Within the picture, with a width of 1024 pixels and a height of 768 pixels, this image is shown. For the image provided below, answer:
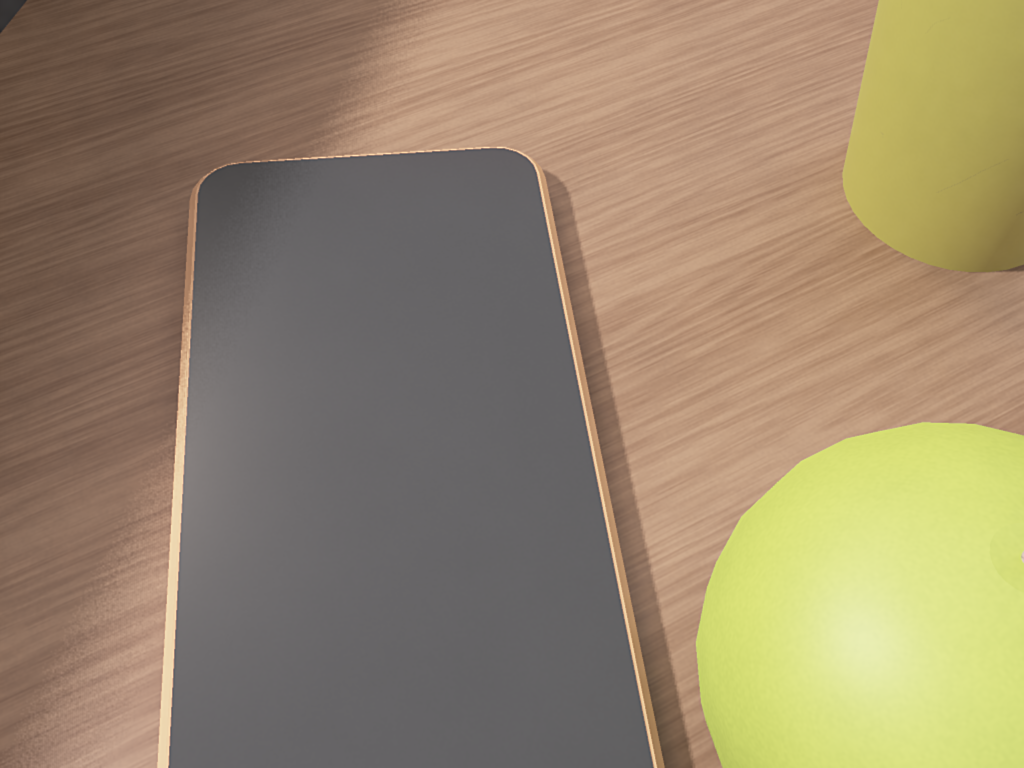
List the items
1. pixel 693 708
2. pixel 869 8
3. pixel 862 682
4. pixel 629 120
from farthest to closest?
pixel 869 8 > pixel 629 120 > pixel 693 708 > pixel 862 682

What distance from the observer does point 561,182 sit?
0.878 ft

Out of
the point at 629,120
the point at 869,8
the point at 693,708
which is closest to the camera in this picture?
the point at 693,708

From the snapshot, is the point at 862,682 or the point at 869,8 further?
the point at 869,8

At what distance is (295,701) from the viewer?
18.4 centimetres

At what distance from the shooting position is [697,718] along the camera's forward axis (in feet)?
0.63

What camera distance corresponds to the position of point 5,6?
0.29m

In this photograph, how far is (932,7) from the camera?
0.695ft

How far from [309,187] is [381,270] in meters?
0.03

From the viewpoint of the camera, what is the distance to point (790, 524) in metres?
0.15

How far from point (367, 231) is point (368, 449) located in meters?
0.06

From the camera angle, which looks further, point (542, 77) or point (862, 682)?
point (542, 77)

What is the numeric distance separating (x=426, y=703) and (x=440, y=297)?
85mm

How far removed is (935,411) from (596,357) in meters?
0.07

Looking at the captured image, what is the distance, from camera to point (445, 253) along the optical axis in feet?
0.79

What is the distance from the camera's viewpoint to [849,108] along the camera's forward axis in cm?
28.6

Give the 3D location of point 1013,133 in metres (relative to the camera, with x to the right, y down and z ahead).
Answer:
(0.095, -0.047, 0.219)

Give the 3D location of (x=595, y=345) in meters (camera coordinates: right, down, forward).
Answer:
(0.017, -0.008, 0.239)

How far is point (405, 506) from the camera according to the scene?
20.6cm

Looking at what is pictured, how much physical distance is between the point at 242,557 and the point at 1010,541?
0.12 meters

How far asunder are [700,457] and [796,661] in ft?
0.27

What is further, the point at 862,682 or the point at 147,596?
the point at 147,596

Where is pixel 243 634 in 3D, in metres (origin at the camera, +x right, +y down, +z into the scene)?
(-0.044, 0.041, 0.190)
